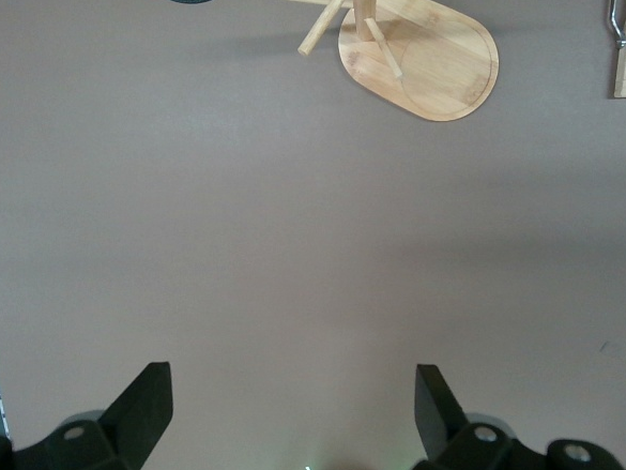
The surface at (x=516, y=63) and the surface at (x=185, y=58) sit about 461 millimeters from each other.
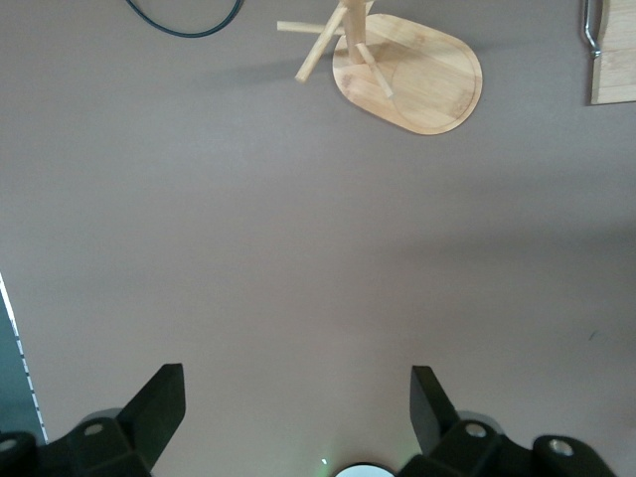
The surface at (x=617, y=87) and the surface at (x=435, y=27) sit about 261 millimeters from each other.
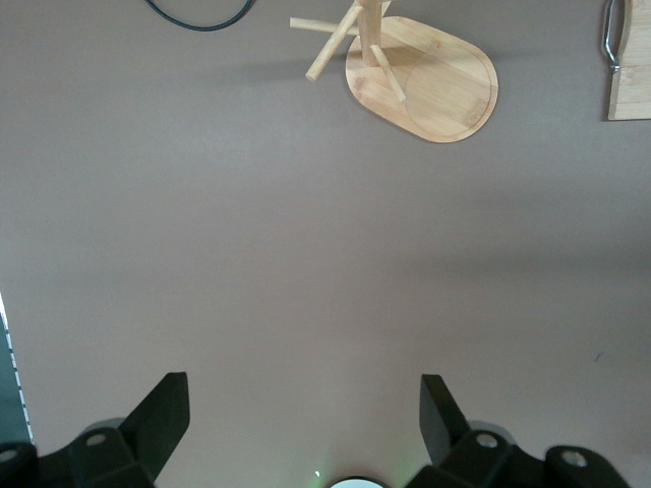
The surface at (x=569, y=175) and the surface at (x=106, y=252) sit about 748 millimeters from each other.
